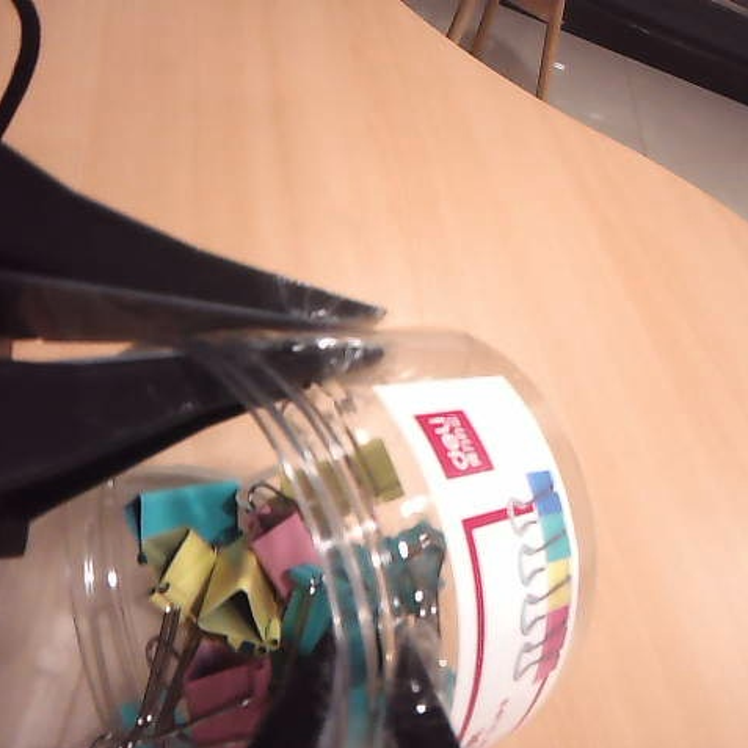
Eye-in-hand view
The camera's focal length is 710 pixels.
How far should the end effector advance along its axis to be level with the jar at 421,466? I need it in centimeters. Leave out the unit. 6.0
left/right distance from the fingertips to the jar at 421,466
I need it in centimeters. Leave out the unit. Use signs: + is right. +0.5
